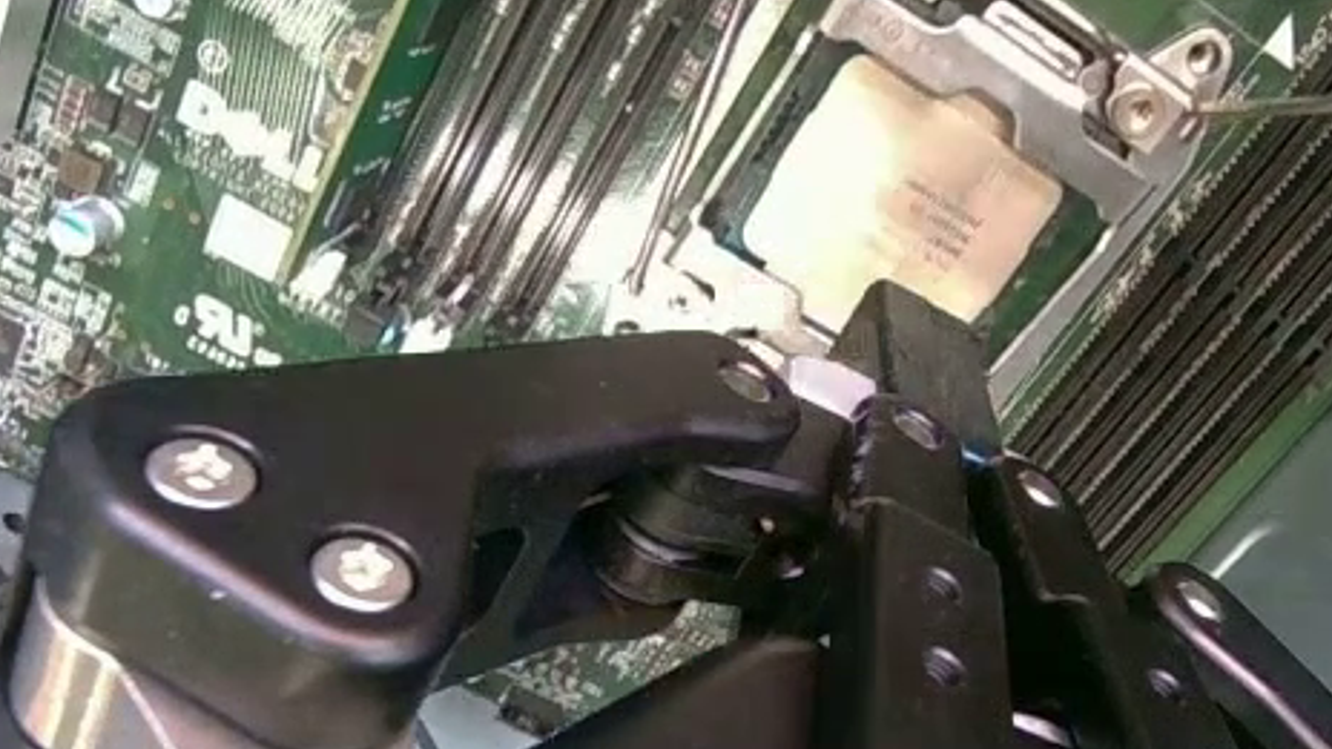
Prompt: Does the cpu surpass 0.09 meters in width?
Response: No.

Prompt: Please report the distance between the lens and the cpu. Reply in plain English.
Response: 0.190 meters from the camera.

